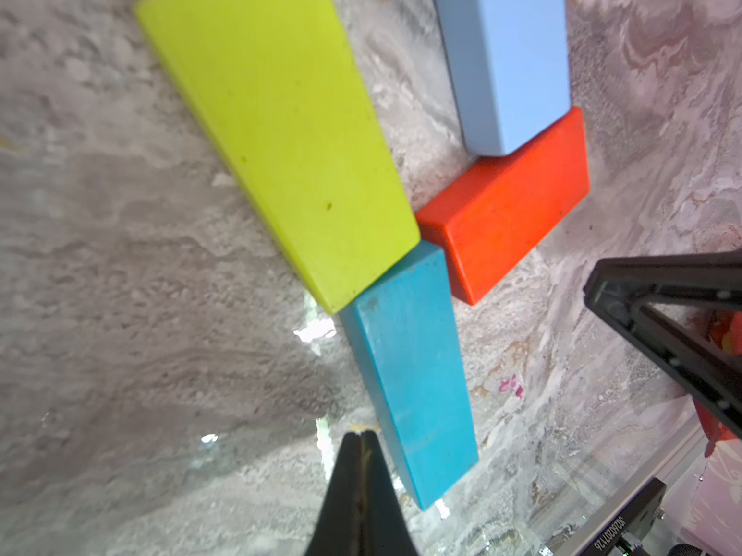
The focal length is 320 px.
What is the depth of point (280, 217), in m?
0.06
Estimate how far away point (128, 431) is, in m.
0.07
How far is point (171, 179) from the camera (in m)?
0.07
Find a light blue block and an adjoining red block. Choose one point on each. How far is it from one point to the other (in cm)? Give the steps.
Light blue block: at (503, 19), depth ≈ 7.5 cm
Adjoining red block: at (490, 217), depth ≈ 9.1 cm
Difference across the image ≈ 4.1 cm
Depth difference = 9.1 - 7.5 = 1.6 cm
Straight-line distance = √(difference across the image² + depth difference²) = √(4.1² + 1.6²) = 4.4 cm
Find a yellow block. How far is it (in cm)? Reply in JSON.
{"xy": [250, 45], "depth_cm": 5.3}
